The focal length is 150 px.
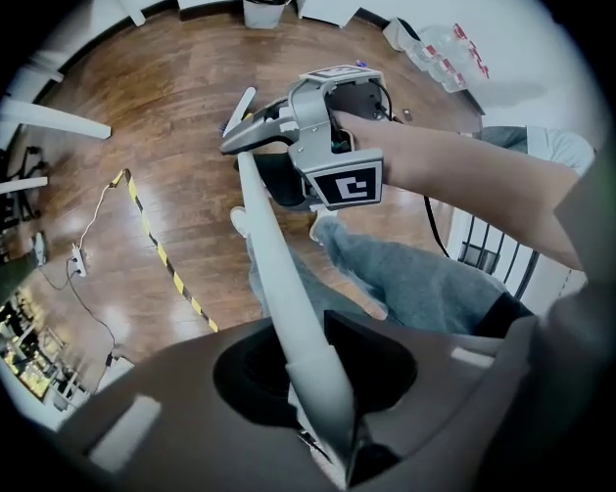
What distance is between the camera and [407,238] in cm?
105.3

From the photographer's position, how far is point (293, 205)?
0.17 m

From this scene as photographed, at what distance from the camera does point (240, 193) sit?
2.023 feet

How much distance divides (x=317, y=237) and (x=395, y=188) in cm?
64.4

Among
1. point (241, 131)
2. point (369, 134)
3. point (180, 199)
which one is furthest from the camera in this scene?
point (180, 199)

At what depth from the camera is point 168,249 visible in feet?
1.92

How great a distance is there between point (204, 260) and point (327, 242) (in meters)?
0.61

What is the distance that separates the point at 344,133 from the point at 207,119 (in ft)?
2.44

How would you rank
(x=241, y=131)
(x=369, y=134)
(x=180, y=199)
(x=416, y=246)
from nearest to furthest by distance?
(x=369, y=134)
(x=241, y=131)
(x=180, y=199)
(x=416, y=246)

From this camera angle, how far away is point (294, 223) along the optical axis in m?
0.74

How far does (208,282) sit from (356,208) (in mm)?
930

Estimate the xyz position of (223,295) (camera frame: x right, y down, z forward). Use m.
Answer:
(-0.478, 0.287, 0.756)

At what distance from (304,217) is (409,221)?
33.12 inches

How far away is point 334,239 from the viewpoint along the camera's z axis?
0.56 meters

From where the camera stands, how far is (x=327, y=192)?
124 mm

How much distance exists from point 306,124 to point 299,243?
69.0 cm

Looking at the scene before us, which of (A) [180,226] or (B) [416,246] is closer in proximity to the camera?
(A) [180,226]

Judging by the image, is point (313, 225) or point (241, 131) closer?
point (241, 131)

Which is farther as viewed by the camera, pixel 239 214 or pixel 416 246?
pixel 416 246

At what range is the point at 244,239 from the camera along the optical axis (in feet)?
2.27

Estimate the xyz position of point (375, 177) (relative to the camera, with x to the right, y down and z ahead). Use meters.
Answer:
(0.052, -0.052, 0.102)

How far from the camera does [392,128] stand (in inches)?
4.20

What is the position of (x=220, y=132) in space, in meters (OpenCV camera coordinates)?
(-0.382, -0.497, 0.495)
